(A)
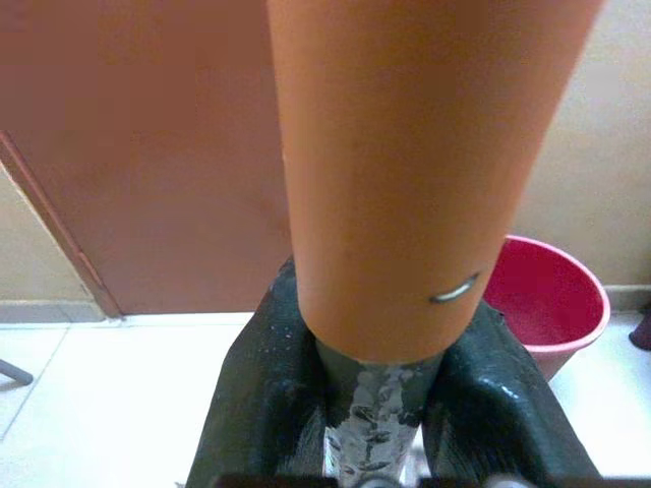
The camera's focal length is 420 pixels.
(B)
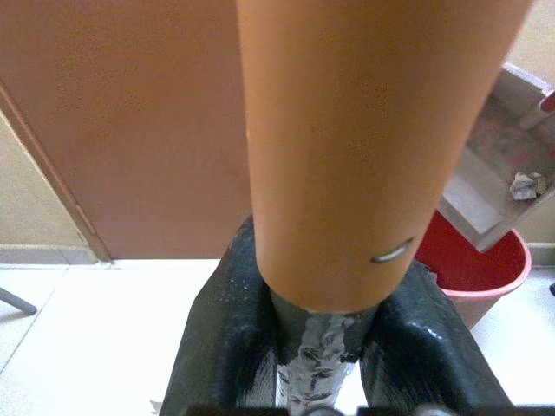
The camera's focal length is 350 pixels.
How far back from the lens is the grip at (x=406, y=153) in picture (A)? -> The estimated depth of the grip at (x=406, y=153) in picture (A) from the camera is 4.7 cm.
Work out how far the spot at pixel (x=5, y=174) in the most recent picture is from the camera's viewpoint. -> The camera sees the spot at pixel (x=5, y=174) in the most recent picture at a depth of 88.8 cm.
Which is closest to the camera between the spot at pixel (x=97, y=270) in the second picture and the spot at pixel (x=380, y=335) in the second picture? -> Of the spot at pixel (x=97, y=270) in the second picture and the spot at pixel (x=380, y=335) in the second picture, nearest the camera position is the spot at pixel (x=380, y=335) in the second picture.
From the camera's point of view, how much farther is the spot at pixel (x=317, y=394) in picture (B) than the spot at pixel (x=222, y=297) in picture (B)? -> The range offset of the spot at pixel (x=317, y=394) in picture (B) beyond the spot at pixel (x=222, y=297) in picture (B) is 2.2 cm.
